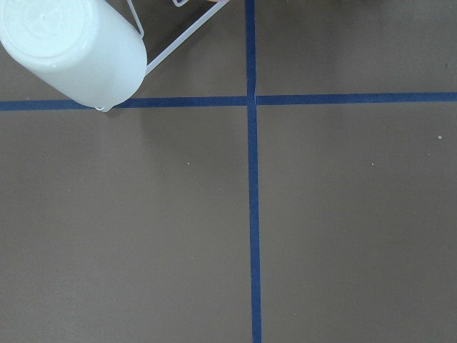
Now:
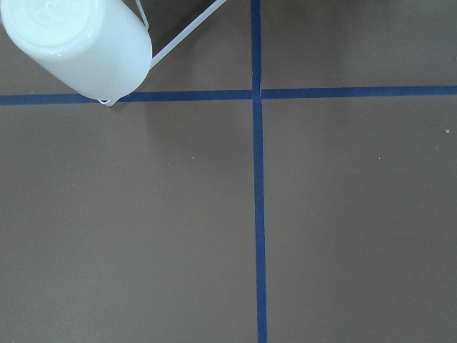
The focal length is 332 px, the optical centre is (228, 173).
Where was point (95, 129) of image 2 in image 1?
[90, 135]
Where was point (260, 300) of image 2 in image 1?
[254, 305]
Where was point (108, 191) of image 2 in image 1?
[103, 196]
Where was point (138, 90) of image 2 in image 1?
[133, 96]
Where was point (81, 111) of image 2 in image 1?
[76, 116]
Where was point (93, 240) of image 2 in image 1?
[88, 245]
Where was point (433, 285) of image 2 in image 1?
[426, 289]
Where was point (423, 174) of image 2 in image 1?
[416, 180]
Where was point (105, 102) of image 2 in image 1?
[100, 109]
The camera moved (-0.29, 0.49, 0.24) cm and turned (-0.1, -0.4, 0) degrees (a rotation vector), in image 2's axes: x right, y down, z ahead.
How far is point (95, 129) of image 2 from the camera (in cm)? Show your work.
In image 1: (90, 135)
Lens distortion: small
Without the rotation = (90, 135) rotated by (0.1, 0.4, 0) degrees = (93, 135)
Disparity in y = 135 - 129 = 6 px, too small to triangulate
Depth by eye ≈ 33.9 cm
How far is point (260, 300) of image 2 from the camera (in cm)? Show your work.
In image 1: (254, 305)
Lens distortion: small
Without the rotation = (254, 305) rotated by (0.1, 0.4, 0) degrees = (256, 304)
Disparity in x = 256 - 260 = -4 px, too small to triangulate
Depth by eye ≈ 35.0 cm
